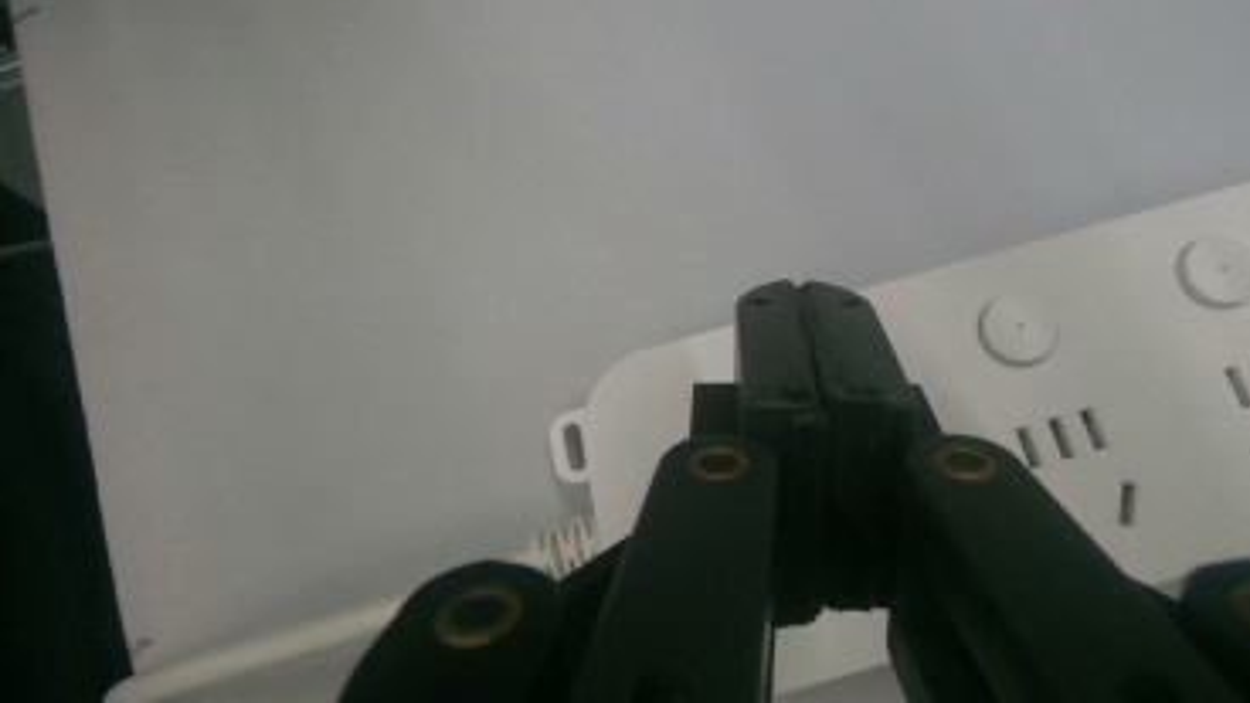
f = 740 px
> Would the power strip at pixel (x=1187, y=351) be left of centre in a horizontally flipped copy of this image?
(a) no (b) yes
b
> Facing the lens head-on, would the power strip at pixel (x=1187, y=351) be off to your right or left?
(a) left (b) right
a
